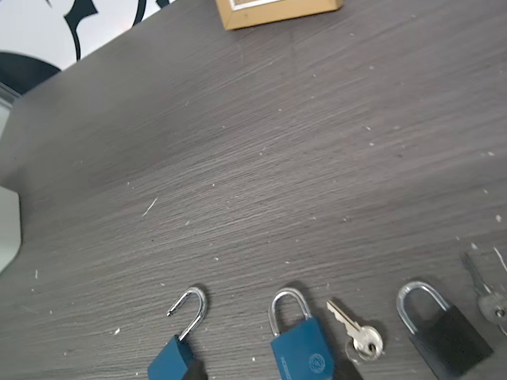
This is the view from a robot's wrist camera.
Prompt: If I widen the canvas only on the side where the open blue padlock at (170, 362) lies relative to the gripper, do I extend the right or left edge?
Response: Left.

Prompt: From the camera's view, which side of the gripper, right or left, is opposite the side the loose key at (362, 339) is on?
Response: Left.

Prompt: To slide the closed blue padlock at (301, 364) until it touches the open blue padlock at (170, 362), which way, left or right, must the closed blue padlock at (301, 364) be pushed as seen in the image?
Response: Left.

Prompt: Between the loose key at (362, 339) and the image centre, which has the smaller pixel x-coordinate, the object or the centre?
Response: The centre.

